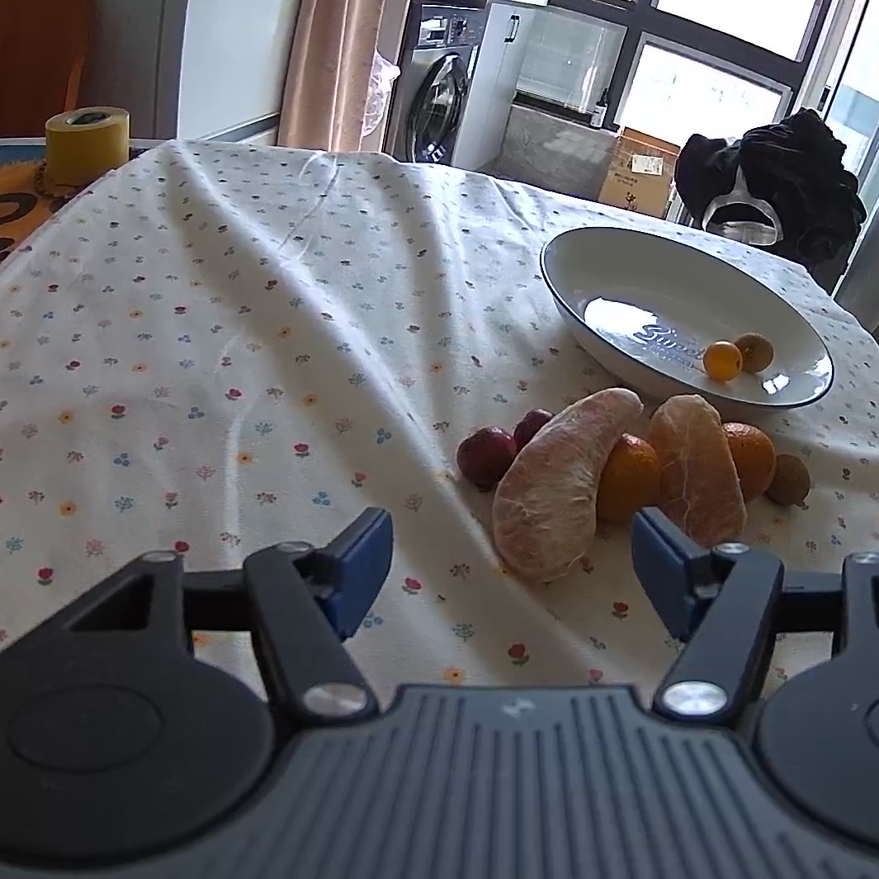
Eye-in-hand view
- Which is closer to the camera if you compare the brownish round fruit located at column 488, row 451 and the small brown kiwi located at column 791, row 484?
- the brownish round fruit
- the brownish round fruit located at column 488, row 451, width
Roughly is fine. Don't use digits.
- two centimetres
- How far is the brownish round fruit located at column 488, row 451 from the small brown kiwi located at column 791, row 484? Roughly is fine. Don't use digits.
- sixteen centimetres
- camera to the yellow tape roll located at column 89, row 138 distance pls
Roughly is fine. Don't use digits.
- thirty-nine centimetres
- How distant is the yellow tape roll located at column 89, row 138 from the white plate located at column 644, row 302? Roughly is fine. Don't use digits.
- forty-six centimetres
